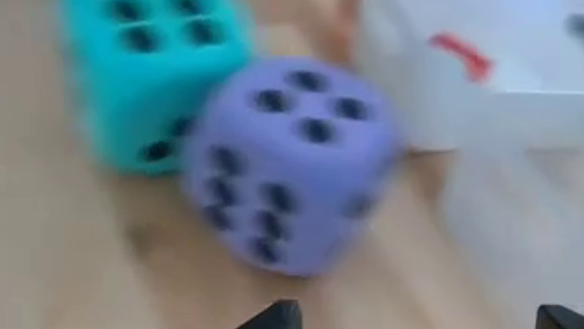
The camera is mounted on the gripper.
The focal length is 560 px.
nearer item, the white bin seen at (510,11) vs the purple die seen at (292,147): purple die
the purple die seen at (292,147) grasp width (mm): 84
